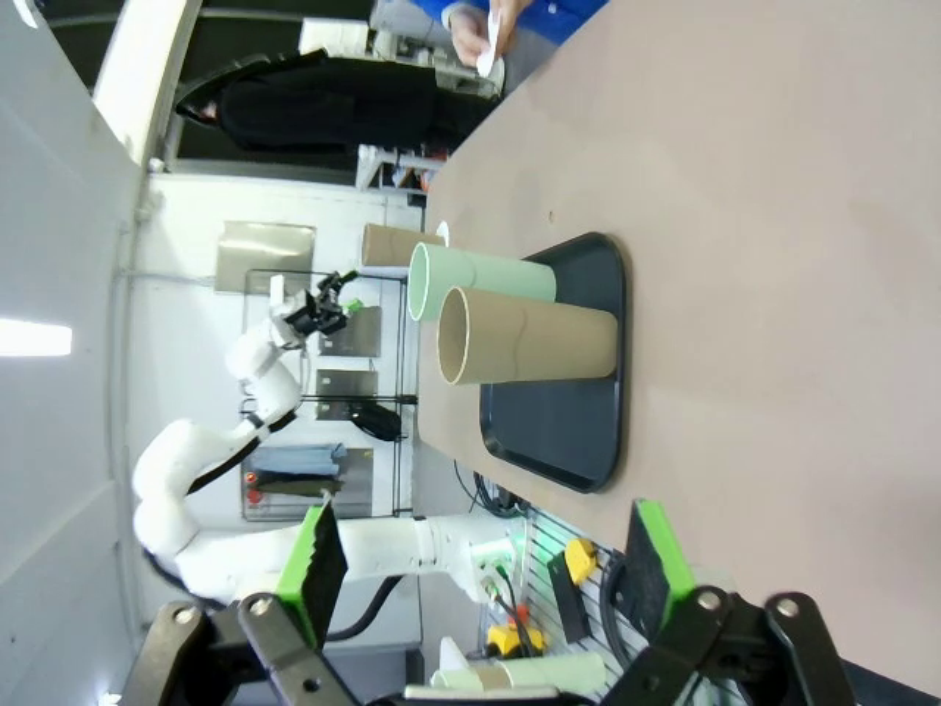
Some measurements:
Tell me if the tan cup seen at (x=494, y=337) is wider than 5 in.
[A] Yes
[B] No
B
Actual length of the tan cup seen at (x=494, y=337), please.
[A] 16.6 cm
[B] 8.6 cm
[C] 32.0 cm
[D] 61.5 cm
A
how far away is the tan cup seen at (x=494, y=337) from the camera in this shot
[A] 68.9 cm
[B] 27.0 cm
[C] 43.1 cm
C
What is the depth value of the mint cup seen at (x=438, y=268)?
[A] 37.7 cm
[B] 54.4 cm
B
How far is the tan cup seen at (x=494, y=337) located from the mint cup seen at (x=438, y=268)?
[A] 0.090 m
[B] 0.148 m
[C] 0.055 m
B
